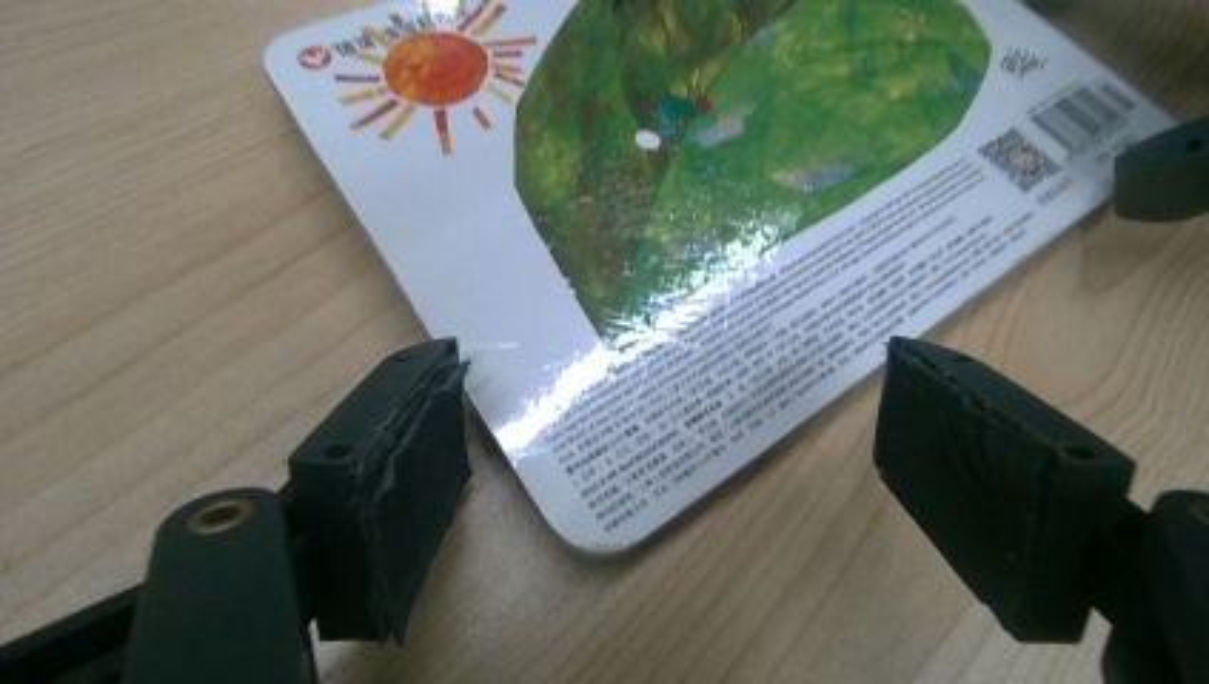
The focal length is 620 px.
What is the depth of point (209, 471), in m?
0.101
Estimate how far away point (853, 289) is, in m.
0.108
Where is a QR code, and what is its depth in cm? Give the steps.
Location: (1010, 149)
Opposite edges: (999, 137), (1039, 178)
Size in pixels = sqrt((1039 - 999)**2 + (178 - 137)**2) = 57 px
Real size ~ 1.3 cm
Distance from the camera = focal length * real size / size in pixels = 620 * 1.3 / 57 = 14.1 cm
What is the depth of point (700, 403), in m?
0.096
